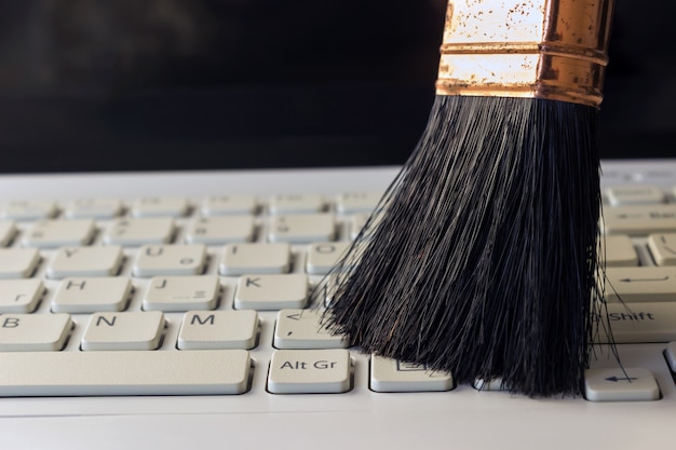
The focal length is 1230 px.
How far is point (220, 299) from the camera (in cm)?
27.5
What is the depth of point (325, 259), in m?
0.286
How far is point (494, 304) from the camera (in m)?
0.233
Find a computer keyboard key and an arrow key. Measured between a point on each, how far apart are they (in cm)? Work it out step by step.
Computer keyboard key: pixel (310, 371), depth ≈ 24.2 cm
Arrow key: pixel (621, 385), depth ≈ 23.5 cm
Offset across the image ≈ 5.9 cm
Depth offset = 24.2 - 23.5 = 0.7 cm
Total distance = √(offset across the image² + depth offset²) = √(5.9² + 0.7²) = 5.9 cm
